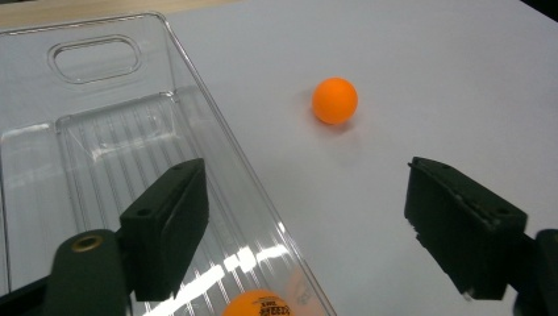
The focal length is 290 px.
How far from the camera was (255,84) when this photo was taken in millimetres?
276

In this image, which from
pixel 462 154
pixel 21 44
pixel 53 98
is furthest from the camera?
pixel 462 154

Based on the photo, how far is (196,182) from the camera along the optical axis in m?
0.085

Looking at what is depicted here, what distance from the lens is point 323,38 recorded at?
33.4 centimetres

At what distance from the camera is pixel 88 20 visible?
184 mm

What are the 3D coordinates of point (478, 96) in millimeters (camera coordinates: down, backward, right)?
(-69, -318, 223)

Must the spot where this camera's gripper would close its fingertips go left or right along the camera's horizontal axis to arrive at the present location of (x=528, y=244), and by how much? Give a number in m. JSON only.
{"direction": "right", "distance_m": 0.045}

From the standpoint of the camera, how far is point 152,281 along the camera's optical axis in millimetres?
66

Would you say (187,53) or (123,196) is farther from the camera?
(187,53)

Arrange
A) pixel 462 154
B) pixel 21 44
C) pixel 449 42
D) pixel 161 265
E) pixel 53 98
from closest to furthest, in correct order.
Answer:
pixel 161 265 < pixel 21 44 < pixel 53 98 < pixel 462 154 < pixel 449 42

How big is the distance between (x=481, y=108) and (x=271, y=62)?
0.231 metres

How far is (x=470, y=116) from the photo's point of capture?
0.297 meters

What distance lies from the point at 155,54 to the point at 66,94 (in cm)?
7.1

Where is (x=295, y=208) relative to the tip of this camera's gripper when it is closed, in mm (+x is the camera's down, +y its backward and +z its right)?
(30, -96, 2)

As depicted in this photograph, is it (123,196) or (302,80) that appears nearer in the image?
(123,196)

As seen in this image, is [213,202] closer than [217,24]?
Yes

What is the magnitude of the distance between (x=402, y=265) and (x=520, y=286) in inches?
5.86

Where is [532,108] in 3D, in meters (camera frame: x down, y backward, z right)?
(-0.056, -0.320, 0.285)

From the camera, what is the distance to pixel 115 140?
0.219 m

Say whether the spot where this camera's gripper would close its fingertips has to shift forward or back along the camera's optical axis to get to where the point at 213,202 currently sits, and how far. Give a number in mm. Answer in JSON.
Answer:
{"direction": "forward", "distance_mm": 91}

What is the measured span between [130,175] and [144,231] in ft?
0.530

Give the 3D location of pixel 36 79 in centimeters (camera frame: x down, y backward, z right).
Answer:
(-5.3, -19.1, -16.4)

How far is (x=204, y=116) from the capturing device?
0.243 m

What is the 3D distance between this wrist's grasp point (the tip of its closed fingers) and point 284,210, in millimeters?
99

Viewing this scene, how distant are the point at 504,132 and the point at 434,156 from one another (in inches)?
3.88

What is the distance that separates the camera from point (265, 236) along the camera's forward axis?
0.195m

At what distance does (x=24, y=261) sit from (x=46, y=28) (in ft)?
0.461
